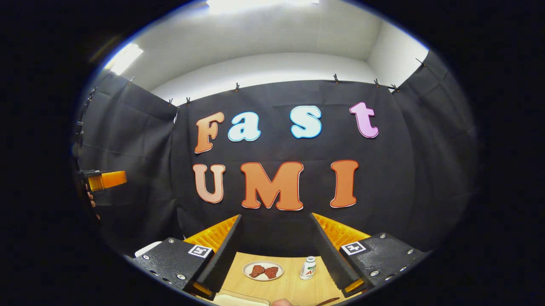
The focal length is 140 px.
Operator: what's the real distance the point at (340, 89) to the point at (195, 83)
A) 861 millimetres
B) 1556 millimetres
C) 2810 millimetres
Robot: B)
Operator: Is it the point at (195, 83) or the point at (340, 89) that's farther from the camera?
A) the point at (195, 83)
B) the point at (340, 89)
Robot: A)
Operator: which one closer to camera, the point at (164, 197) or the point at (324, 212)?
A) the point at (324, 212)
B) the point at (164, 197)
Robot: A)
